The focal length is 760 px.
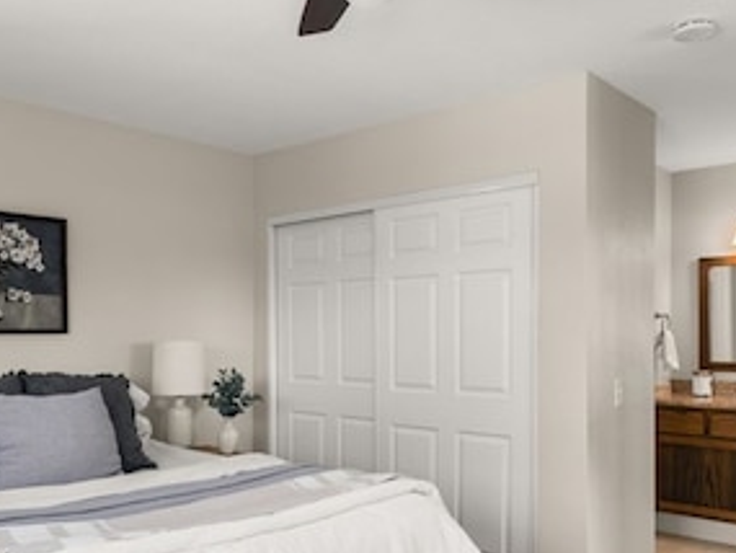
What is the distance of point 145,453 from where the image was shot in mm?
3452

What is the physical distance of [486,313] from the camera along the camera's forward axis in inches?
152

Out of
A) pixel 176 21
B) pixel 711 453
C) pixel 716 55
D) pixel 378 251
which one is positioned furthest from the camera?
pixel 711 453

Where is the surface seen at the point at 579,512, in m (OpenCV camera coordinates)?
(0.94, 1.08, 3.51)

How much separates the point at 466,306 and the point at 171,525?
2.20 meters

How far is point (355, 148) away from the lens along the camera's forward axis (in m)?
4.47

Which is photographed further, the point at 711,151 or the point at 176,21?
the point at 711,151

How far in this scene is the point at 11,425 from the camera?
2755 mm

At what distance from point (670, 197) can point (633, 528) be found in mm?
2766

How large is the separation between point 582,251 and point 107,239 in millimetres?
2431

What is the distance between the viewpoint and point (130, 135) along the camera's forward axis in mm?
4271

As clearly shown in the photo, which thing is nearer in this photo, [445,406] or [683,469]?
[445,406]

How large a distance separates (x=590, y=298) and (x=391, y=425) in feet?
4.10

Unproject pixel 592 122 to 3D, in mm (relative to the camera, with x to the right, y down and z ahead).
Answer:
(984, -672, 3671)

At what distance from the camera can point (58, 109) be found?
154 inches

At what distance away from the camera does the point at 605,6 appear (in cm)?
296

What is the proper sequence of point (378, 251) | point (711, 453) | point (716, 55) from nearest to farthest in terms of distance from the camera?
point (716, 55) < point (378, 251) < point (711, 453)

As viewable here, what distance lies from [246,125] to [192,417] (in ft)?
5.51

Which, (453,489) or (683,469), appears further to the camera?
(683,469)

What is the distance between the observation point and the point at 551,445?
3.61 metres

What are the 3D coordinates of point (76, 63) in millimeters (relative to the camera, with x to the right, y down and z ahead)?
(-1273, -915, 3268)

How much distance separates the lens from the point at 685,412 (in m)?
5.17

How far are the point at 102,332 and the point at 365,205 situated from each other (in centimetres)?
162
